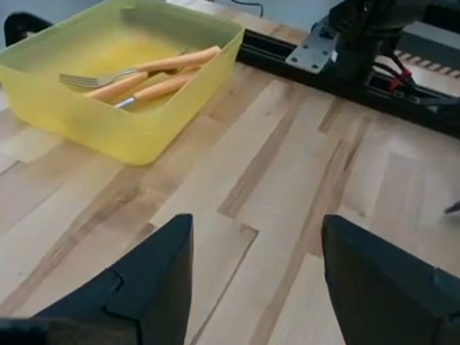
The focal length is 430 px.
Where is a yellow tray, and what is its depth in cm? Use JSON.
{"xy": [133, 30], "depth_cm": 61.3}
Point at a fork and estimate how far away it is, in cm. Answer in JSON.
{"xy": [99, 81], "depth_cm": 51.0}
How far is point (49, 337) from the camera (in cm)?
3.4
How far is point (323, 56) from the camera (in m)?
0.607
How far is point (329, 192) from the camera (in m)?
0.425
